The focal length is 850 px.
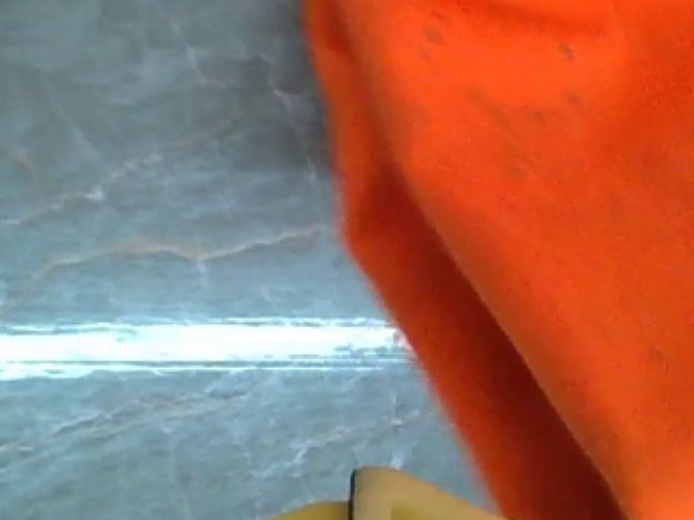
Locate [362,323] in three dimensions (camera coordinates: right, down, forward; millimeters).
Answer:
(4, 17, 235)

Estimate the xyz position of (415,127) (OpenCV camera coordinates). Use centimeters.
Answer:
(1.4, -2.7, 16.8)

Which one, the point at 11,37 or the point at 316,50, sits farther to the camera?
the point at 316,50

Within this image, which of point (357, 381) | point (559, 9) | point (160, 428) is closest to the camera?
point (559, 9)

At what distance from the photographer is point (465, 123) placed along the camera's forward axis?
0.563 ft

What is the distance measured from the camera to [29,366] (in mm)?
201

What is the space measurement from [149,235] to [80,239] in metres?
0.016

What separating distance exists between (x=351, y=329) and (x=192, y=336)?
0.045m

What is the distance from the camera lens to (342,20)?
19.9cm

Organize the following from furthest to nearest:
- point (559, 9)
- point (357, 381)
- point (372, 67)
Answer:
1. point (357, 381)
2. point (559, 9)
3. point (372, 67)

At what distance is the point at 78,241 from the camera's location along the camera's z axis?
0.197 m

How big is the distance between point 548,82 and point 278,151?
0.068 meters

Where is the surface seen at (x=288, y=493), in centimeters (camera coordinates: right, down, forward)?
(-1.6, 6.5, 24.2)

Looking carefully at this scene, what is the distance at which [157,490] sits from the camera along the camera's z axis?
224mm

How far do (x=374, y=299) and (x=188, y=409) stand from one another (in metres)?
0.058

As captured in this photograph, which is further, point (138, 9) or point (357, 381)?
point (357, 381)

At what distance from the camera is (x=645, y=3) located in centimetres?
21.1

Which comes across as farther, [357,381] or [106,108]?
[357,381]

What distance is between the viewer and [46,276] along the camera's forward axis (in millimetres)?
196

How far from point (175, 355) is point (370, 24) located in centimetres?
9.6

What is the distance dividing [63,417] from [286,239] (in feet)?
0.230

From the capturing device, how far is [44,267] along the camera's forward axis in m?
0.195

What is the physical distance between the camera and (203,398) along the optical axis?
22.2 centimetres
